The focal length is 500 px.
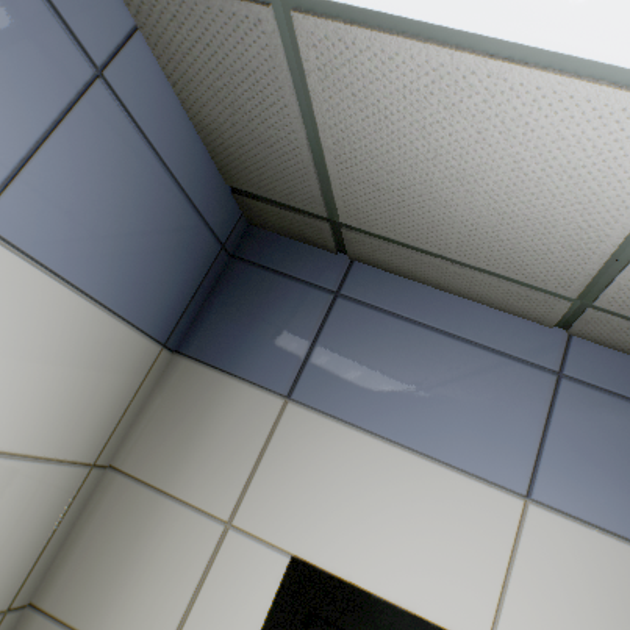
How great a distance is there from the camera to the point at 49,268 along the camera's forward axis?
1.51 metres

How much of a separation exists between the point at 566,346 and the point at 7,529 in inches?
82.2

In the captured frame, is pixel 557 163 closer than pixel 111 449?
Yes

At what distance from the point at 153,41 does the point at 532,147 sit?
112cm

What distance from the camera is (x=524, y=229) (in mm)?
1471

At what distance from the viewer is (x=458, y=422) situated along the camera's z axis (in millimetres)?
1964

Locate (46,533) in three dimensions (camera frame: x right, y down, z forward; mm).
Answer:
(-928, 758, 1971)

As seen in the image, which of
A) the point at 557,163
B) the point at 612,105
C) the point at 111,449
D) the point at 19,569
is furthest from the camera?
the point at 111,449

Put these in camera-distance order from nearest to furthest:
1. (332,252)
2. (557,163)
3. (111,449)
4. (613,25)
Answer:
(613,25) → (557,163) → (111,449) → (332,252)

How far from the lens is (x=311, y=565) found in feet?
6.13

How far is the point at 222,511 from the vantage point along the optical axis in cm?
202

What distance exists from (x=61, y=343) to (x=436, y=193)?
125 centimetres

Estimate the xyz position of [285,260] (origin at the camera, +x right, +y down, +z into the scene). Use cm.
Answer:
(-13, -26, 235)

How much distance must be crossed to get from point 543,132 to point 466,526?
141 cm

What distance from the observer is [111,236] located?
1.68 metres

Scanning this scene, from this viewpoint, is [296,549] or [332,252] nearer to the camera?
[296,549]

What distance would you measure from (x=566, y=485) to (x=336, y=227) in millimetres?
1339

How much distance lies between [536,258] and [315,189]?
0.83m

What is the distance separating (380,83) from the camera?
119 cm

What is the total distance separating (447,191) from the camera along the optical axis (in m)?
1.48

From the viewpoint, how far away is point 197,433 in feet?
7.02

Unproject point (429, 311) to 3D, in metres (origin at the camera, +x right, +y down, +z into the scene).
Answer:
(0.51, -0.02, 2.14)

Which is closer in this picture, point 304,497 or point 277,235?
point 304,497
